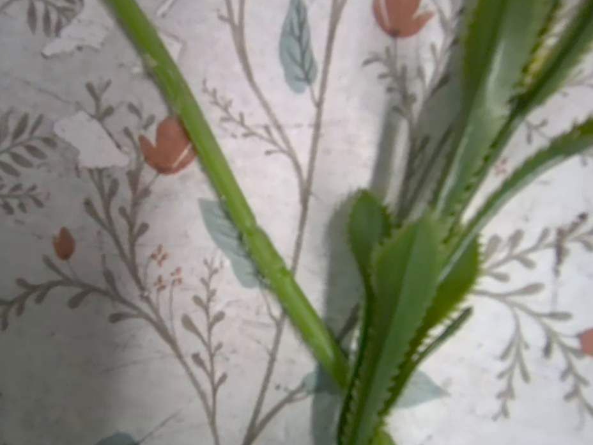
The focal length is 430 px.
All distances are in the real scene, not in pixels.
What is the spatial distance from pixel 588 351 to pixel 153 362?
94 mm

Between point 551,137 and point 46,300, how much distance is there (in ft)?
0.380

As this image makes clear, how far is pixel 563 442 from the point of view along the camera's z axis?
9.9 cm

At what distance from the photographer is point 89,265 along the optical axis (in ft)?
0.305

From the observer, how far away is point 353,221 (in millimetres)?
96

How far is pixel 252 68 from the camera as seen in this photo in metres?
0.097

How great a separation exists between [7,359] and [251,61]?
0.281 feet

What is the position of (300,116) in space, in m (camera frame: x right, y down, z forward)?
(0.000, -0.021, 0.097)

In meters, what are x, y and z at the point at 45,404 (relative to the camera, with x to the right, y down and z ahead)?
(-0.059, 0.040, 0.091)

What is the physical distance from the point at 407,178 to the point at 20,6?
94 millimetres

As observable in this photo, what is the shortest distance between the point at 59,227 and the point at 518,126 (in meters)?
0.102

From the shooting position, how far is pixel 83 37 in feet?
0.309

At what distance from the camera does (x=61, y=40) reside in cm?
9.4

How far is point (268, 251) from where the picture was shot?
0.094 metres

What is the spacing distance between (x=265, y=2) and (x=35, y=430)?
106mm

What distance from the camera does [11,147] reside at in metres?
0.092

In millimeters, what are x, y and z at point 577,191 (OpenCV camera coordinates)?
(58, -5, 101)

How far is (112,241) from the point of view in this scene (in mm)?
93
